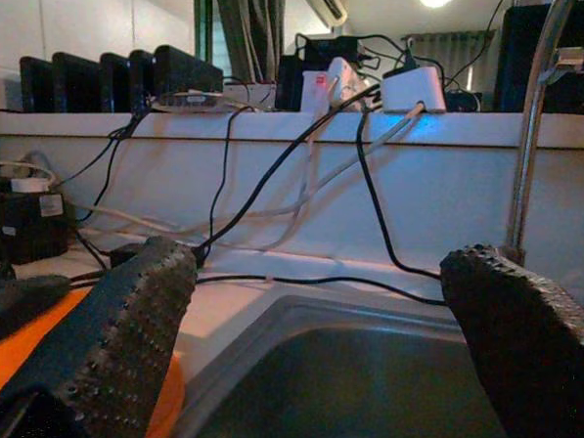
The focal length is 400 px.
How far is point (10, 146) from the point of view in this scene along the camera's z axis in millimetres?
754

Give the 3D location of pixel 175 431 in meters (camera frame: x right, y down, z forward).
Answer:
(-0.081, 0.147, 0.269)

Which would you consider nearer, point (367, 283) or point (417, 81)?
point (417, 81)

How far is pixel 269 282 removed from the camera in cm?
56.1

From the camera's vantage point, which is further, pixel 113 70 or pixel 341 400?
pixel 113 70

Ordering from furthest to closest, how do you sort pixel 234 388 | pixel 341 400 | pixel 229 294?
pixel 229 294 → pixel 341 400 → pixel 234 388

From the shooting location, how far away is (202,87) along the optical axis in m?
0.727

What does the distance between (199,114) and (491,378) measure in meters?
0.550

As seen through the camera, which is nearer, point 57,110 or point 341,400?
point 341,400

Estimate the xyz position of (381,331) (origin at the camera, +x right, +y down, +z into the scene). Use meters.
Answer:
(0.102, 0.129, 0.442)

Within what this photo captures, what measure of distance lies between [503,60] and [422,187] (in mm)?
232

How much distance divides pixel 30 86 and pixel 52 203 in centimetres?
26.0

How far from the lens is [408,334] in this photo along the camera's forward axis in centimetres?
43.4

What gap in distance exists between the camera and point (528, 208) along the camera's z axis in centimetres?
45.6

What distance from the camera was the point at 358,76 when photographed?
21.47 inches

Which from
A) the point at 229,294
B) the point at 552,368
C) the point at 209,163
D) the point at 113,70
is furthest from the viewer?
the point at 113,70

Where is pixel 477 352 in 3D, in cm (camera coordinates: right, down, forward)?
(4.1, 3.0, 8.6)

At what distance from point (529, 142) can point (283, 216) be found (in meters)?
0.315

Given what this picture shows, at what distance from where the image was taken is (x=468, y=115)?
446 millimetres

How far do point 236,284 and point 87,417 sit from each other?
1.663 ft

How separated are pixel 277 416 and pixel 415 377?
159mm

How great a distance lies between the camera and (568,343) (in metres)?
0.063

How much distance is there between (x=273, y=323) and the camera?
1.467 feet
